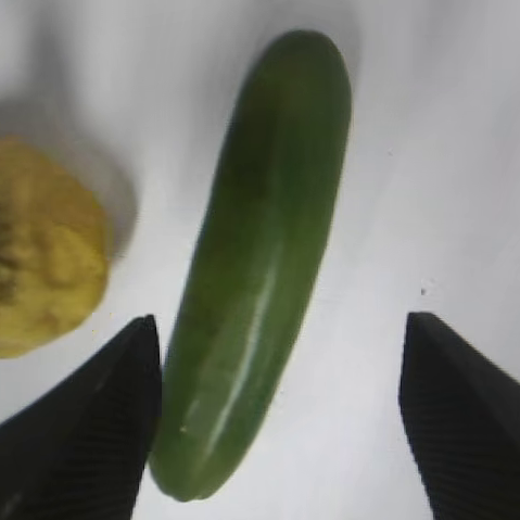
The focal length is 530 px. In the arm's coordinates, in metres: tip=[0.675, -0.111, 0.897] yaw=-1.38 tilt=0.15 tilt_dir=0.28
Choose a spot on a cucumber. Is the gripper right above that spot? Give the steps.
Cucumber: at (265, 230)
Going straight down, the gripper lands at: (279, 270)
Gap right in the picture ≈ -0.005 m
Gap up in the picture ≈ 0.013 m
Picture right, in the arm's axes = (cos(yaw), sin(yaw)) = (cos(-1.38), sin(-1.38)) = (0.190, -0.982)
Picture up, in the arm's axes = (-sin(yaw), cos(yaw)) = (0.982, 0.190)
Move = gap right · picture right + gap up · picture up = -0.005 · (0.190, -0.982) + 0.013 · (0.982, 0.190) = (0.012, 0.007) m
Goal = tip + move = (0.675, -0.111) + (0.012, 0.007) = (0.687, -0.104) m
Distance to move = √(0.012² + 0.007²) = 0.014 m
Lined up (within 0.02 m)? 0.014 < 0.02, so yes
